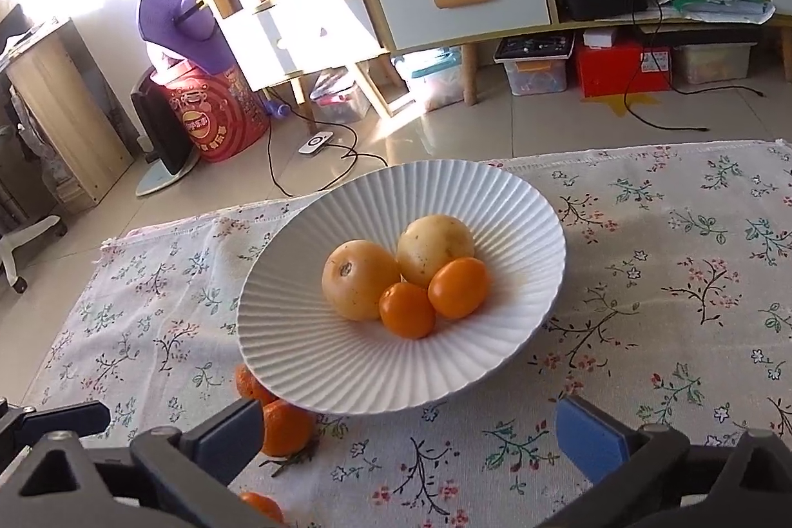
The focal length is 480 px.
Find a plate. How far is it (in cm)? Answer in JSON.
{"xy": [478, 369], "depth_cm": 22.7}
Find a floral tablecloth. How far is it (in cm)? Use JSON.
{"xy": [703, 305], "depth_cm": 25.0}
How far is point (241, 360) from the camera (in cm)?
33.6
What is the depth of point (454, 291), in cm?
26.5
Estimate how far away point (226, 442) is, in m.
0.108
